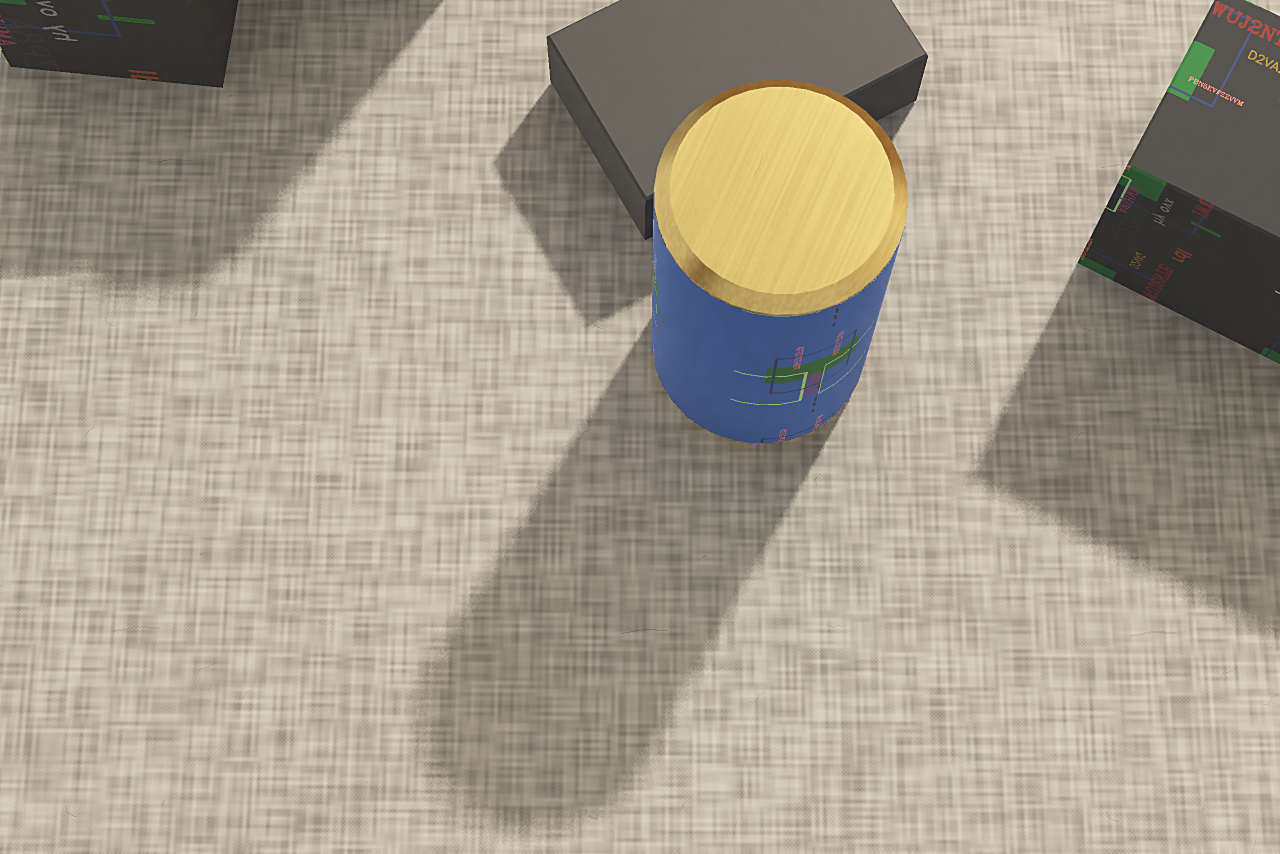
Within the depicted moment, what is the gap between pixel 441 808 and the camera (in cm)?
65.4

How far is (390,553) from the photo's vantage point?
26.64 inches

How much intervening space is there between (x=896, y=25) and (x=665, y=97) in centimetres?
7.5

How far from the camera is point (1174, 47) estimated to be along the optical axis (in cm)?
72.7

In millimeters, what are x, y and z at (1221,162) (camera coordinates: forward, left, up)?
(632, -164, 74)

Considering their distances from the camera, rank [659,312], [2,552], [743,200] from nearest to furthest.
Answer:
[743,200]
[659,312]
[2,552]

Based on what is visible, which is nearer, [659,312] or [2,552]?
[659,312]

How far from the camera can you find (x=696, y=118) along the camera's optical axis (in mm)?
587

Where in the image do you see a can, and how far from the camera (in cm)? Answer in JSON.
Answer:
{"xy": [771, 257], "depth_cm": 57.4}

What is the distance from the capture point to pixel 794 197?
0.579m

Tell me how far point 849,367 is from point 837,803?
12.7 cm

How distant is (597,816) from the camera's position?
65.3 cm

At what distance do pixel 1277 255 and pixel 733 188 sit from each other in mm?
165

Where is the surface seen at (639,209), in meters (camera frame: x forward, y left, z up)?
(0.690, 0.000, 0.067)

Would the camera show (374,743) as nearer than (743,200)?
No

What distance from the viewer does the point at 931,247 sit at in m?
0.706

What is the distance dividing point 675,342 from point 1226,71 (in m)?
0.175

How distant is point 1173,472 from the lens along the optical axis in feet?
2.245
